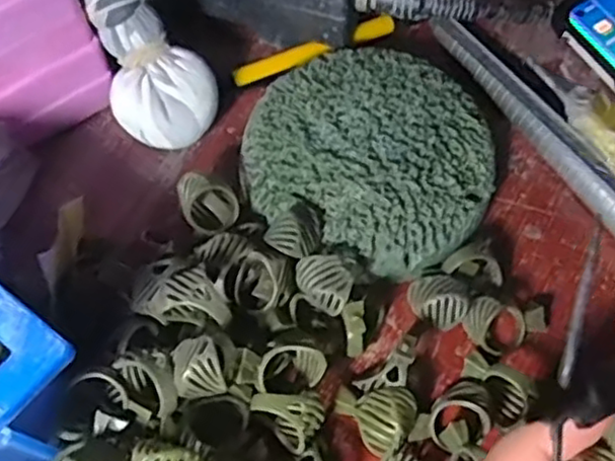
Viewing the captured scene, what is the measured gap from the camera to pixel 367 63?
30.0cm

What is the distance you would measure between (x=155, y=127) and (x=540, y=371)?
18.5 cm

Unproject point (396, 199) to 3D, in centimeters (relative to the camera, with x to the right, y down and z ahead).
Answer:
(3.6, -1.2, 26.9)

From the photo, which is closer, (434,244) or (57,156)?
(434,244)

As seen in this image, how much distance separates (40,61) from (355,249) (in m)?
0.144

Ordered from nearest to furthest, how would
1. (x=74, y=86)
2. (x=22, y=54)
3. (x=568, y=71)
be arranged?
1. (x=22, y=54)
2. (x=74, y=86)
3. (x=568, y=71)

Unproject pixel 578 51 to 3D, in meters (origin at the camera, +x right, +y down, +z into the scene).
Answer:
(0.132, -0.087, 0.327)

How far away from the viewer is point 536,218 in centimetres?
29.3

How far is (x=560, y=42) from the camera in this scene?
33.1 cm

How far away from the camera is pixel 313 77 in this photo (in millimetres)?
294

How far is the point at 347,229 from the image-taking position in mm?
264

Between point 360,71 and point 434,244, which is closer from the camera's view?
point 434,244

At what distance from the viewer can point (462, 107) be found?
290mm

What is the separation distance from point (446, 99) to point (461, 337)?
101 mm

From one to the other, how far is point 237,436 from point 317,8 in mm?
180

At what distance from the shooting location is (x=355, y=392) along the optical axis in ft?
0.820

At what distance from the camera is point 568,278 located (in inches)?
11.01

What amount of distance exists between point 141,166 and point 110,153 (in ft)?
0.050

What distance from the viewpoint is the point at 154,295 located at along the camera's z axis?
0.778ft

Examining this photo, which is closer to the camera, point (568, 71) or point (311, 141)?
point (311, 141)

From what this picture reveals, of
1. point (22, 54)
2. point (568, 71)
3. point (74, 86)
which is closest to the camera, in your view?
point (22, 54)

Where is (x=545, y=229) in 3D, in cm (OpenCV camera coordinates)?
(10.4, 0.0, 29.0)

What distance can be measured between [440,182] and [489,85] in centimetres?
6.9
